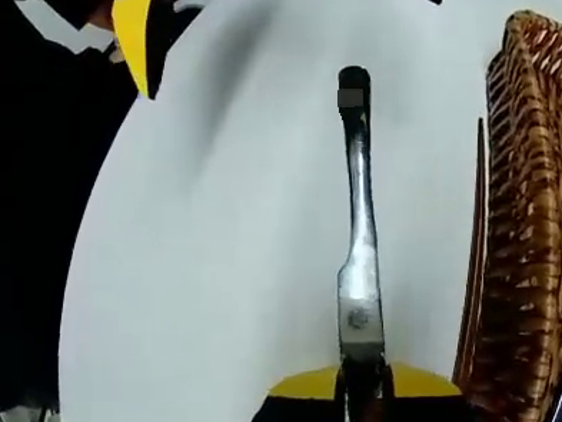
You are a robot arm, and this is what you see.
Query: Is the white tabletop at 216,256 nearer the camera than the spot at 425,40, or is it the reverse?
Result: the white tabletop at 216,256
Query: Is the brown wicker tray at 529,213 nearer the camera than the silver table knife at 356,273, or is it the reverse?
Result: the brown wicker tray
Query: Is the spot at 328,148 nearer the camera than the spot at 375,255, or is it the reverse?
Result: the spot at 375,255
